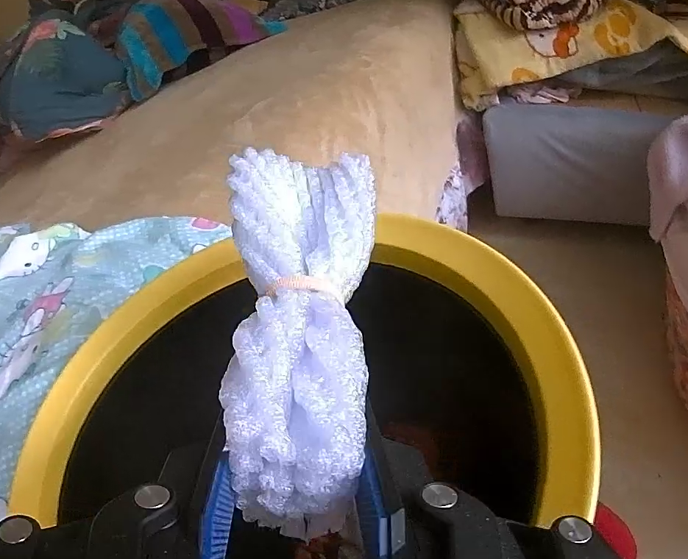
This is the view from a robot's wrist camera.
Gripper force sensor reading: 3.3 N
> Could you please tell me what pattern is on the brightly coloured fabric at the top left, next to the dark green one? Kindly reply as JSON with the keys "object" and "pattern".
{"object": "brightly coloured fabric", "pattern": "stripes"}
> How much distance separates the camera from the spot at [516, 4]? Measure in millimeters. Number only.
605
> Distance of the spot at [194, 293] relative to the yellow-rimmed black trash bin at [576, 382]? Measure in millimeters. Number only.
208
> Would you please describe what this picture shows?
A gripper holds a bundled white textured item with a band around its middle over a round, dark container, with a bed and various fabrics in the background.
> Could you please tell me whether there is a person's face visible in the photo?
No, there is no person's face visible in the photo.
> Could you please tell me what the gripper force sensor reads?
It reads 3.3 N.
